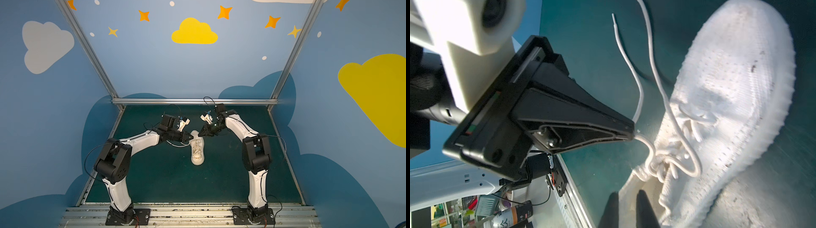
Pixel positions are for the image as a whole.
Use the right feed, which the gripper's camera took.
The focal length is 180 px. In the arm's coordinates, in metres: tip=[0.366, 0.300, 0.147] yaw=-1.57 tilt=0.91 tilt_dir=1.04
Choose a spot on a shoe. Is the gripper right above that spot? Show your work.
Shoe: pixel (733, 78)
Going straight down, the gripper lands at: (694, 159)
Offset right in the picture ≈ 0.022 m
Offset up in the picture ≈ 0.063 m
Picture right, in the arm's axes = (cos(yaw), sin(yaw)) = (cos(-1.57), sin(-1.57)) = (0.001, -1.000)
Picture up, in the arm's axes = (-sin(yaw), cos(yaw)) = (1.000, 0.001)
Move = offset right · picture right + offset up · picture up = 0.022 · (0.001, -1.000) + 0.063 · (1.000, 0.001) = (0.063, -0.022) m
Goal = tip + move = (0.366, 0.300) + (0.063, -0.022) = (0.429, 0.278) m
Distance to move = √(0.063² + (-0.022)²) = 0.067 m
Lined up (within 0.02 m)? 0.067 ≥ 0.02, so no
